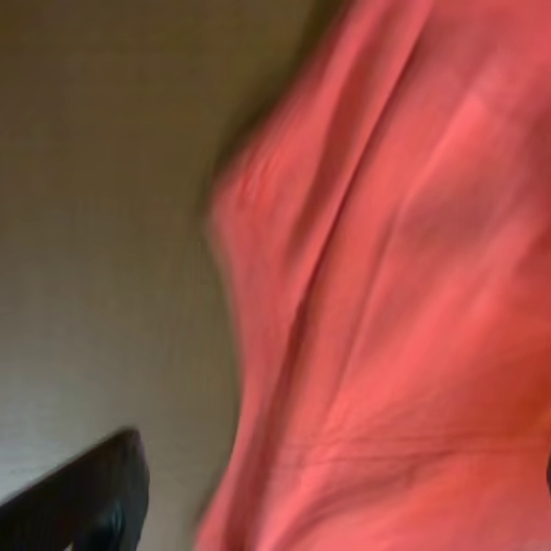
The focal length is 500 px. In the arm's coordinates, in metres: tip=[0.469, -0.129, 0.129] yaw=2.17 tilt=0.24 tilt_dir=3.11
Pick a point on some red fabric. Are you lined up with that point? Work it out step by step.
Red fabric: at (528, 198)
Spot straight below the gripper: (305, 273)
Offset right in the image ~ 0.105 m
Offset up in the image ~ 0.033 m
Image right, in the arm's axes = (cos(yaw), sin(yaw)) = (cos(2.17), sin(2.17)) = (-0.564, 0.826)
Image up, in the arm's axes = (-sin(yaw), cos(yaw)) = (-0.826, -0.564)
Move = offset right * image right + offset up * image up = 0.105 * (-0.564, 0.826) + 0.033 * (-0.826, -0.564) = (-0.086, 0.068) m
Goal = tip + move = (0.469, -0.129) + (-0.086, 0.068) = (0.383, -0.061) m
Distance to move = sqrt((-0.086)**2 + 0.068**2) = 0.110 m
Lined up (within 0.02 m)? 0.110 >= 0.02, so no
